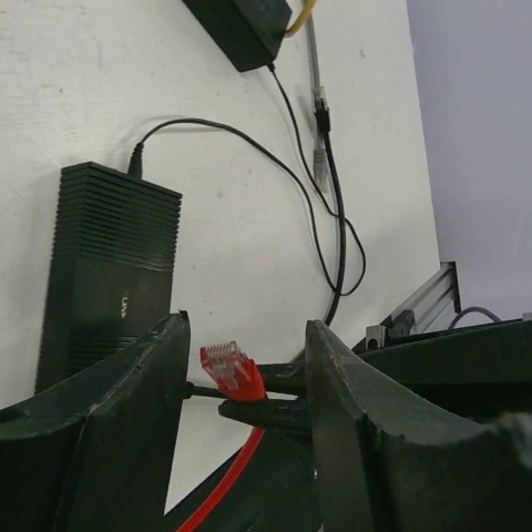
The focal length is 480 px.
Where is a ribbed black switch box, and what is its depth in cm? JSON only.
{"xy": [109, 298], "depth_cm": 25.5}
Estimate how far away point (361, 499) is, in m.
0.063
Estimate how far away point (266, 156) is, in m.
0.412
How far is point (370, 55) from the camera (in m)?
0.584
